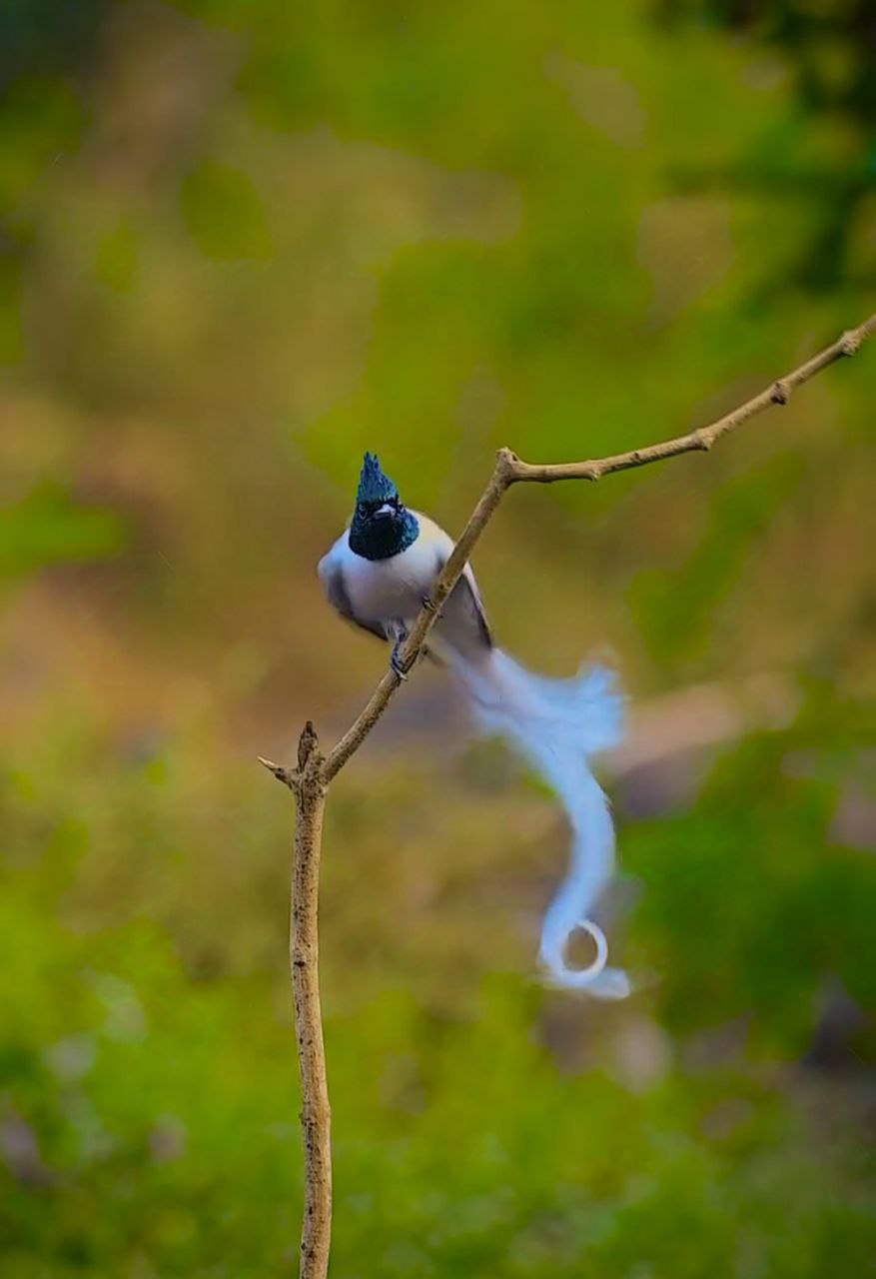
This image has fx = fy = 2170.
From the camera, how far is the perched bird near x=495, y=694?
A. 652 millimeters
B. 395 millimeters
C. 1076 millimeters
C.
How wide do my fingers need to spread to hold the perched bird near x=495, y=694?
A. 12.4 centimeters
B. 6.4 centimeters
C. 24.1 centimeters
B.
